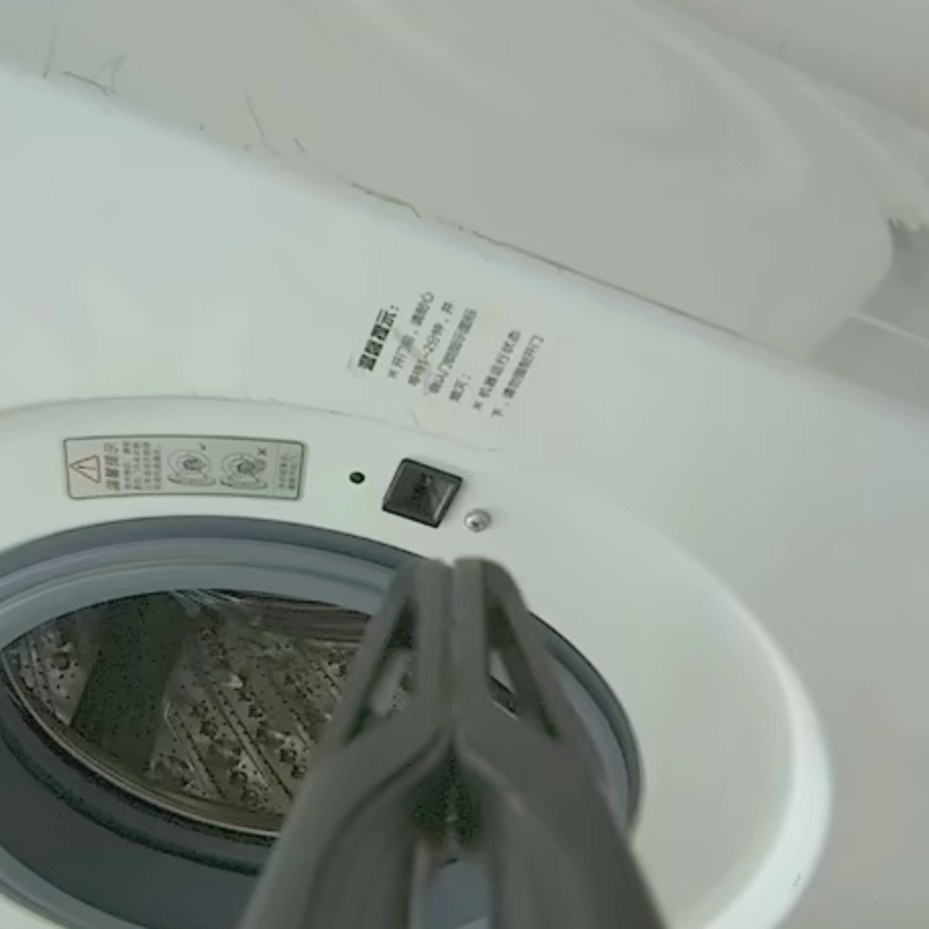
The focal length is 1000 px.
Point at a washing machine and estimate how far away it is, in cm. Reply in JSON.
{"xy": [31, 241], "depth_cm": 27.1}
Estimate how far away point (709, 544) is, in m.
0.333
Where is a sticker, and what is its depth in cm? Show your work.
Pixel: (113, 465)
Edges: (63, 466), (302, 469)
Size in pixels = √((302 − 63)² + (469 − 466)²) = 239 px
Real size ≈ 8.2 cm
Depth = focal length × real size / size in pixels = 1000 × 8.2 / 239 = 34.3 cm
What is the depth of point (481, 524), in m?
0.355
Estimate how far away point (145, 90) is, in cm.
25.4
